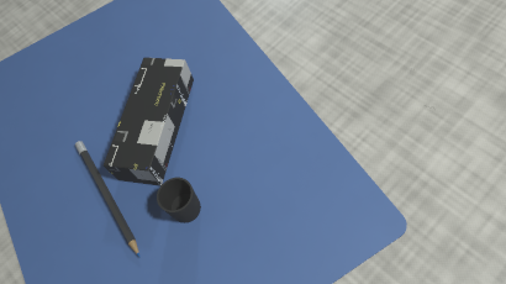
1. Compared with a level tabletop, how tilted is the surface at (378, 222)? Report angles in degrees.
0
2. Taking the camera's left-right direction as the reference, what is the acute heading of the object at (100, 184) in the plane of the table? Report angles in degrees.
56
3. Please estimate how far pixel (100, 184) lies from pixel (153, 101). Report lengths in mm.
89
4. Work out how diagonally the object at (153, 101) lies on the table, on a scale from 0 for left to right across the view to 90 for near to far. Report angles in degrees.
79
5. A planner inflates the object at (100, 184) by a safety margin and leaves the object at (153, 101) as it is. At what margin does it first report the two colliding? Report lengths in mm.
11
